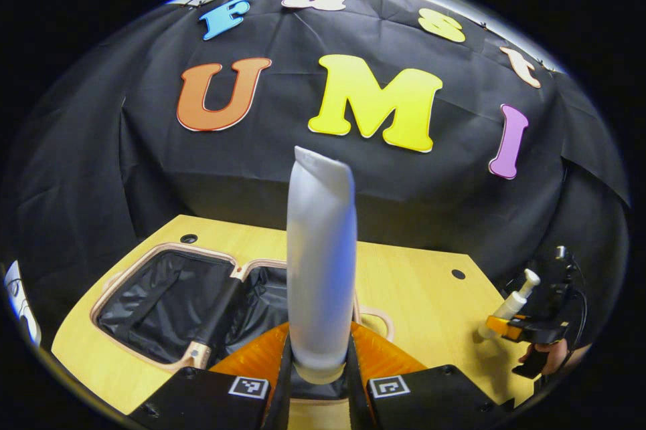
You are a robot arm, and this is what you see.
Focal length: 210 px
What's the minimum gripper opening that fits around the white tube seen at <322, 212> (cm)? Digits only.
3

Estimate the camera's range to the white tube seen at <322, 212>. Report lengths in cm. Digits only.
8

